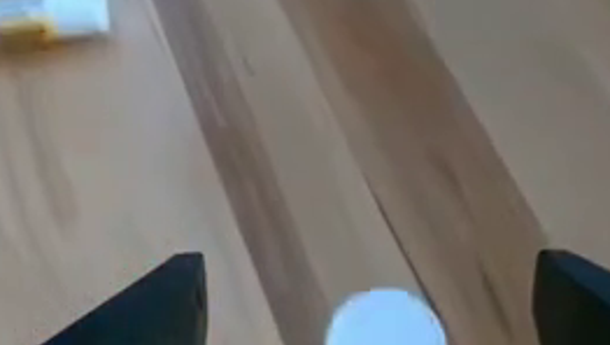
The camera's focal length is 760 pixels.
What's the camera depth reading for the spot at pixel <580, 47>?

26.1 cm

Give the depth of the spot at pixel <345, 243> relative to the camera.

23.8 cm

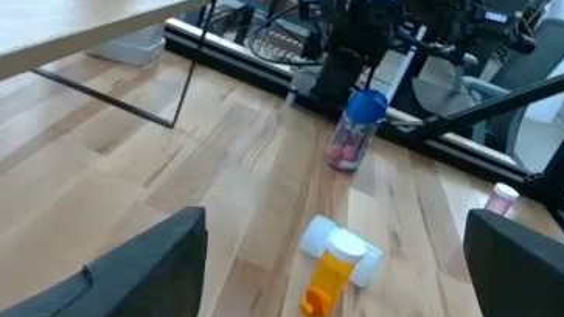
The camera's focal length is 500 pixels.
What's the camera depth reading for the spot at pixel <199, 187>?

44.9 cm

Give the depth of the spot at pixel <530, 153> relative to the camera.

90.9 cm

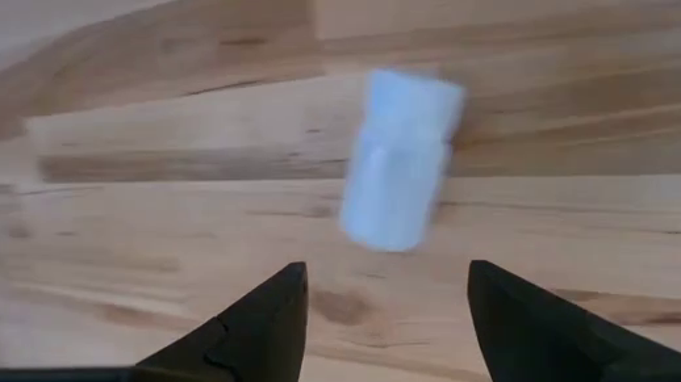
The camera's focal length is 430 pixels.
What's the camera depth reading for the spot at pixel <113, 17>?

22.7 cm

Give the depth of the spot at pixel <418, 257> relative to the camera.

18.3 cm

